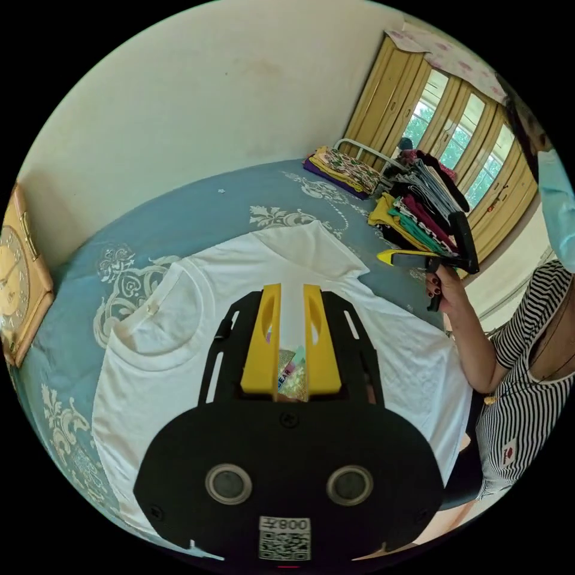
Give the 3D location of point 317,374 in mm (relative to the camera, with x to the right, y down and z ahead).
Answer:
(12, 35, 66)

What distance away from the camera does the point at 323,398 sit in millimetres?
61

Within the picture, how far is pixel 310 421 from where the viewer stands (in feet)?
0.150

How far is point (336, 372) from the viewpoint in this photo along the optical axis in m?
0.067

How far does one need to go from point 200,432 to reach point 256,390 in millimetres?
28

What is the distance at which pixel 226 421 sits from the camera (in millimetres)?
45

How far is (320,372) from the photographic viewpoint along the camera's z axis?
67 mm

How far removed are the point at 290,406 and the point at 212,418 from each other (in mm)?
28

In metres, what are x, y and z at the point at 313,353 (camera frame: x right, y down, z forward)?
(0.011, 0.029, 0.075)

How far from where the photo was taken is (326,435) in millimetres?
41

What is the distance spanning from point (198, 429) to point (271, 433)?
2.5 centimetres

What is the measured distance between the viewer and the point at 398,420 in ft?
0.139

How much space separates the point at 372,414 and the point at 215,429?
2.15 inches

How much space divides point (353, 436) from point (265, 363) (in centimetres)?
4.6

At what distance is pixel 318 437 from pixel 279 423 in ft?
0.045

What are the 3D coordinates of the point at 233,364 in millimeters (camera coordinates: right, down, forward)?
(-25, 33, 69)

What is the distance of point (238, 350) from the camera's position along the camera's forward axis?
0.248 ft

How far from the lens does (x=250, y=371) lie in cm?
6.7
